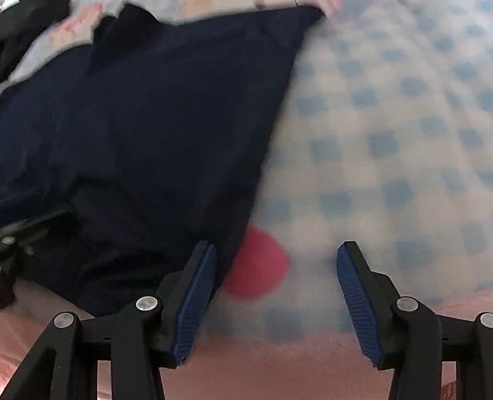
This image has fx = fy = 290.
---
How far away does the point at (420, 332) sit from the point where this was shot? approx. 6 centimetres
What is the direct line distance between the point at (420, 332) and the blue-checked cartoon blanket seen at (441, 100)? approx. 13 centimetres
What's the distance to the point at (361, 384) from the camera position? approx. 10 centimetres
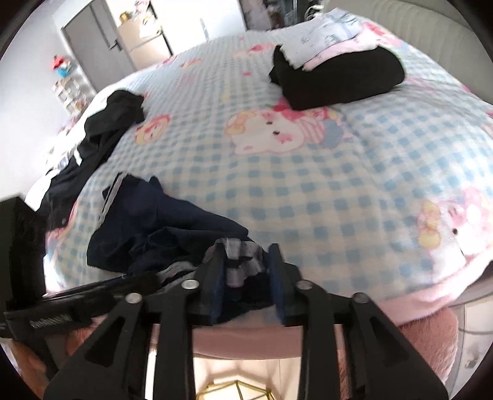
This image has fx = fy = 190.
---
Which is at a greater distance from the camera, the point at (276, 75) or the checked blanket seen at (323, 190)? the point at (276, 75)
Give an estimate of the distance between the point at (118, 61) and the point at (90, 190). approx. 269 centimetres
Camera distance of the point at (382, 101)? approx. 25 centimetres
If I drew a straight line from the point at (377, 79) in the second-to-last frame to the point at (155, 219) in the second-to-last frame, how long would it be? approx. 14 centimetres
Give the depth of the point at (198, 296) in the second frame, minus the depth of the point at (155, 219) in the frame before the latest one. -7 centimetres
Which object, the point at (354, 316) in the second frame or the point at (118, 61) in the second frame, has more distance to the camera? the point at (118, 61) in the second frame
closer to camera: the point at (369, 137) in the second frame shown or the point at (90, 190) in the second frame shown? the point at (369, 137) in the second frame shown
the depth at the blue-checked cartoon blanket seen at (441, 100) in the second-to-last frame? approx. 13 centimetres
